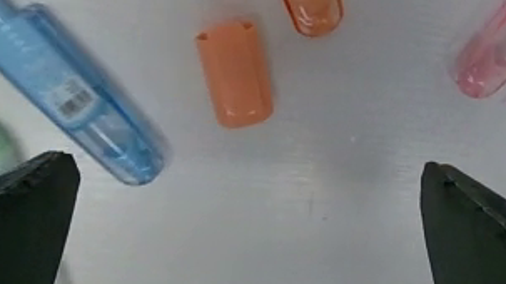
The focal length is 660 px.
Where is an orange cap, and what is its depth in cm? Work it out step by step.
Pixel: (231, 50)
Edges: (223, 22), (249, 124)
Apparent size = √((249 - 223)² + (124 - 22)²) = 105 px
Physical size ≈ 4.2 cm
Distance = focal length · physical size / apparent size = 660 · 4.2 / 105 = 26.4 cm
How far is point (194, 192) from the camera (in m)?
0.284
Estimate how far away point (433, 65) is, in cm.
27.9
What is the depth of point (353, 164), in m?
0.291
